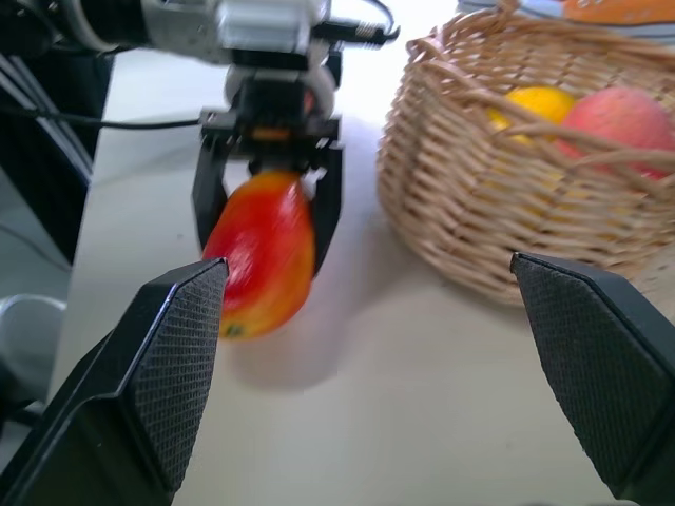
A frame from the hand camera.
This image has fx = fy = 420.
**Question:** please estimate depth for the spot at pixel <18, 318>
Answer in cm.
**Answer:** 33.4cm

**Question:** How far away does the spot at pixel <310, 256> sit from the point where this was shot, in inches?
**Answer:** 8.3in

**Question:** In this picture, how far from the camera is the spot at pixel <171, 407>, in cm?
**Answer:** 6.7cm

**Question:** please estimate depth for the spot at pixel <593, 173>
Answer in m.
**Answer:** 0.168m

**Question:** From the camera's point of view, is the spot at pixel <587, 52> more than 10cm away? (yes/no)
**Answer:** yes

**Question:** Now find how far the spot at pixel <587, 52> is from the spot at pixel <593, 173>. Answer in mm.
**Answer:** 175mm

